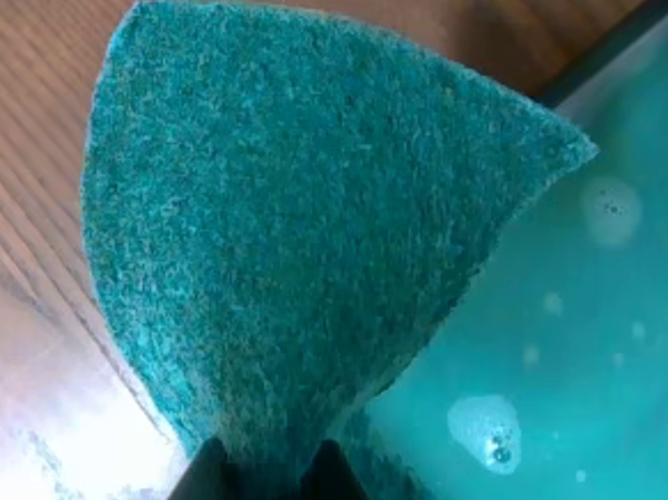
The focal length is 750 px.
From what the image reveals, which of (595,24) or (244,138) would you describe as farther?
(595,24)

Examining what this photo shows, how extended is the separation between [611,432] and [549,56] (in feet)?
0.413

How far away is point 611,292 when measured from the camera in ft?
0.823

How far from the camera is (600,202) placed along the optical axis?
0.251 metres

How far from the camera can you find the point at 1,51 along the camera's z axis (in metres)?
0.266

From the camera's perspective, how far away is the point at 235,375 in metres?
0.089

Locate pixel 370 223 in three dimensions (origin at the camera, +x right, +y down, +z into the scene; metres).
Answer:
(0.004, -0.003, 0.096)

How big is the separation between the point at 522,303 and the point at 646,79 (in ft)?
0.277

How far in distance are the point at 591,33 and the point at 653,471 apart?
14.5 cm

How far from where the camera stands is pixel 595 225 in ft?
0.825

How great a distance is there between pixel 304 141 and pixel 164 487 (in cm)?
20.0

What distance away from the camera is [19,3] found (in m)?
0.266

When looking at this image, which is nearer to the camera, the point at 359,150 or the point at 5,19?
the point at 359,150

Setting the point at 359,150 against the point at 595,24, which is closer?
the point at 359,150

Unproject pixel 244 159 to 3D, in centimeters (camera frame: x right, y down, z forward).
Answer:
(-1.2, -1.2, 9.5)

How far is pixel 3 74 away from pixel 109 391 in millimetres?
124

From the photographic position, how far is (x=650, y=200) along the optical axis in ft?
0.823

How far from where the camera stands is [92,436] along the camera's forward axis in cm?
26.3

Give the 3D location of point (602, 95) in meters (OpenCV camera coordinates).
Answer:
(0.088, -0.051, 0.252)

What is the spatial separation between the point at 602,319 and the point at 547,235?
0.032m

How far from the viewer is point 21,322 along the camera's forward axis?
0.868 ft
